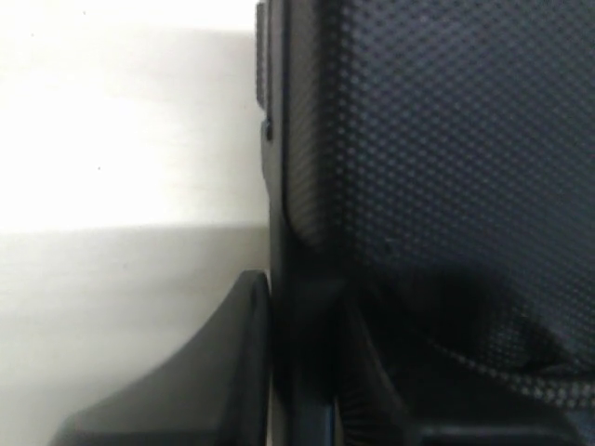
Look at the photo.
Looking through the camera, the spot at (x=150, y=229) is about 17.8 centimeters away.
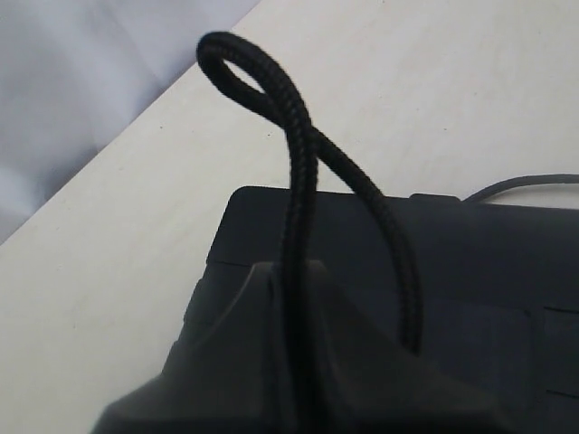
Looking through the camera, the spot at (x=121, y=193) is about 43.6 centimeters away.
